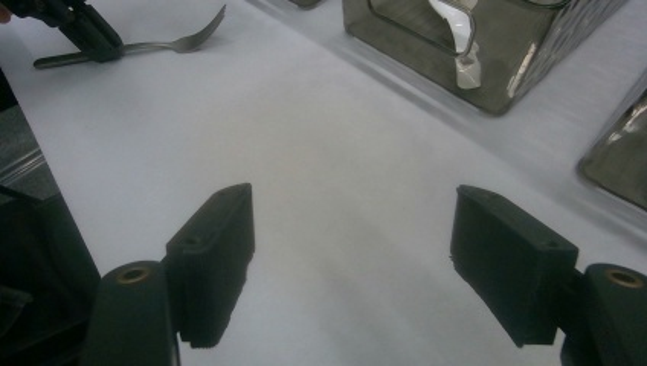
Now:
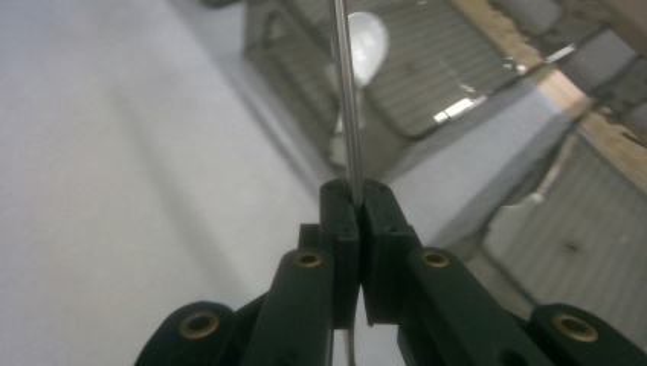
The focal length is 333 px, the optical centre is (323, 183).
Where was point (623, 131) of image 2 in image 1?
out of view
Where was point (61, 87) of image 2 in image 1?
[219, 98]
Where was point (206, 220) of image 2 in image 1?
[361, 164]
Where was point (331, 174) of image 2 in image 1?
[460, 103]
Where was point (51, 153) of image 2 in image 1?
[226, 143]
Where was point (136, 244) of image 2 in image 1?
[309, 194]
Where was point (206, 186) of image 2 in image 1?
[351, 139]
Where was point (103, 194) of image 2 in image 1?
[272, 163]
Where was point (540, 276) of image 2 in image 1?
out of view
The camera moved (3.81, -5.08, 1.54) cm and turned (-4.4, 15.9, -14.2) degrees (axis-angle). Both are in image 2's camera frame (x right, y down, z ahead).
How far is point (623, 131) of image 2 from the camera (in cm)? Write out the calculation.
In image 1: out of view, so can't triangulate
Estimated depth ≈ 29.9 cm
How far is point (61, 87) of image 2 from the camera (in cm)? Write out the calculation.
In image 1: (219, 98)
Lens distortion: small
Without the rotation = (219, 98) rotated by (4.4, -15.9, 14.2) degrees = (134, 17)
Shift in x = 134 - 61 = 73 px
Pixels from centre = 134 - 323 = -189 px
Depth = (focal length × move right - pixels from centre × move ahead) / shift = (333 × 3.81 - (-189) × 1.54) / 73 = (1268.73 - (-291.06)) / 73 = 1559.79 / 73 = 21.4 cm
